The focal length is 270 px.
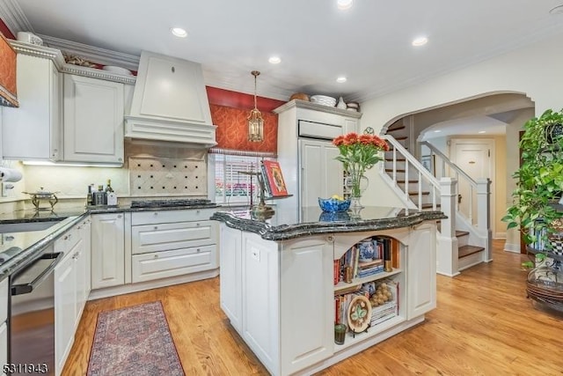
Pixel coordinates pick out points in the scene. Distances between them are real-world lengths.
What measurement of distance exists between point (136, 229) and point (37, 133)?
1.25 m

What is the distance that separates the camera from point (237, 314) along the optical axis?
6.53 ft

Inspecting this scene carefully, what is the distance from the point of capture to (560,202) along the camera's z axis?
2379mm

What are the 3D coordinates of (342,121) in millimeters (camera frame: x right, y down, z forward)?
(1049, -1132, 4602)

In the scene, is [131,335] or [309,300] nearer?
[309,300]

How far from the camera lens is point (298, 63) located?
3.51 metres

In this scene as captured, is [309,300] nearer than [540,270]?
Yes

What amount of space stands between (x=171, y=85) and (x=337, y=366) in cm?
333

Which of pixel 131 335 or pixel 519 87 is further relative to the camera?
pixel 519 87

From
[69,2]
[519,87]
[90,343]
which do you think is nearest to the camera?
[90,343]

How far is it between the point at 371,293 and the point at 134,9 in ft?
10.4

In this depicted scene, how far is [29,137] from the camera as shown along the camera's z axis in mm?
2436

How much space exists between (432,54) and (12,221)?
4396mm

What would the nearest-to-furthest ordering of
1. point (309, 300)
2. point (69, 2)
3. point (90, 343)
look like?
point (309, 300), point (90, 343), point (69, 2)

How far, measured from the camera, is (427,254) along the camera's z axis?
7.19 ft

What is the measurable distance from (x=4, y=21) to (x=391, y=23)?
11.8ft

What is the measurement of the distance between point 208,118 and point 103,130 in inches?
46.9

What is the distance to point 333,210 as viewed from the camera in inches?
84.3

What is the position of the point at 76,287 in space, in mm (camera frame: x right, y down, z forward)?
(-1470, 711, 1918)

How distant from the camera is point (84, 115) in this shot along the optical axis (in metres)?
2.92

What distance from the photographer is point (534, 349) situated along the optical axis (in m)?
1.88

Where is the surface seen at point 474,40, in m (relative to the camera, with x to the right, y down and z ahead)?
(2.11, -1.61, 2.93)

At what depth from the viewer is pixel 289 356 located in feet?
4.94
